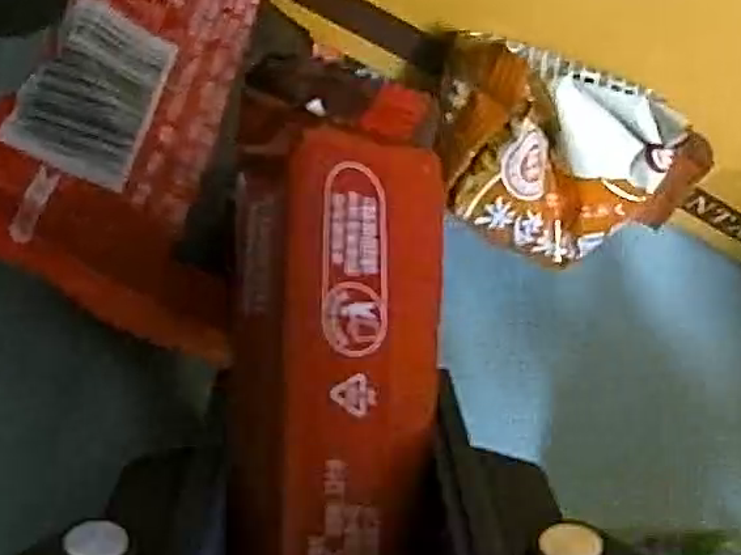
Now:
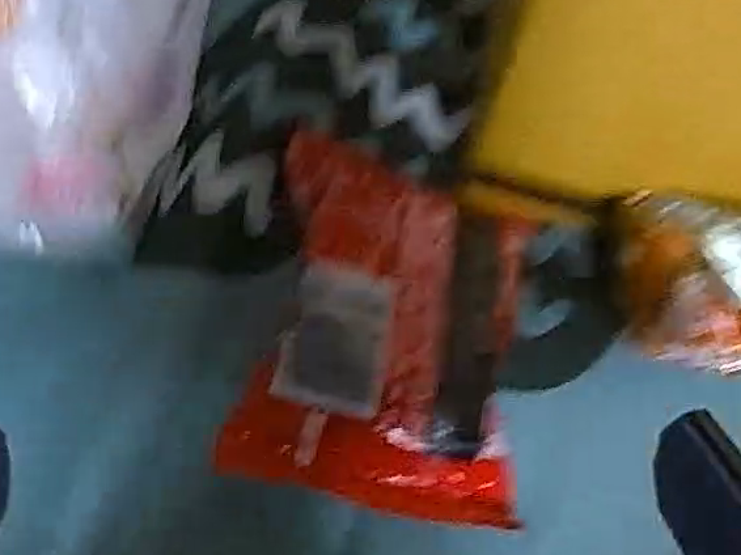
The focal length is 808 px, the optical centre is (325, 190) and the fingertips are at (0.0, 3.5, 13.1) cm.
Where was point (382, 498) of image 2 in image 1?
[113, 303]
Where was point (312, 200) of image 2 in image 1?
out of view
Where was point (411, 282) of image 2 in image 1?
[195, 52]
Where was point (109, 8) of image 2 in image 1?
out of view
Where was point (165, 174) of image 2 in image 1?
out of view
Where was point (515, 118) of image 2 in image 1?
out of view
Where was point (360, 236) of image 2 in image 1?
out of view
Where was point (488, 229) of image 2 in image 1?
[294, 34]
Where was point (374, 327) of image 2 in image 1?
[141, 85]
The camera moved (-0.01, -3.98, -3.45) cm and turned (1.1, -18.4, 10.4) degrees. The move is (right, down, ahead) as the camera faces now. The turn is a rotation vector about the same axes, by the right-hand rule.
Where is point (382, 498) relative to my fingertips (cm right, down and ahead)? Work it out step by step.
In image 1: (113, 303)
Lens distortion: too large to triangulate
Depth ~ 15.0 cm
Right of the camera ~ 1.1 cm
Down from the camera ~ 6.0 cm
From the fingertips = (right, down, depth) - fingertips = (1.1, 6.0, 15.0) - (0.0, 3.5, 13.1) = (1.1, 2.5, 1.9) cm
Between the fingers? no
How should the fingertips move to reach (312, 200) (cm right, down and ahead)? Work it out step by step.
In image 1: out of view, so can't triangulate
Depth ~ 18.0 cm
Right of the camera = (x - centre x) * depth / focal length = (312 - 325) * 18.0 / 808 = -0.3 cm
Down from the camera = (y - centre y) * depth / focal length = (200 - 190) * 18.0 / 808 = 0.2 cm
From the fingertips = (right, down, depth) - fingertips = (-0.3, 0.2, 18.0) - (0.0, 3.5, 13.1) = (-0.3, -3.3, 4.9) cm
Between the fingers? no
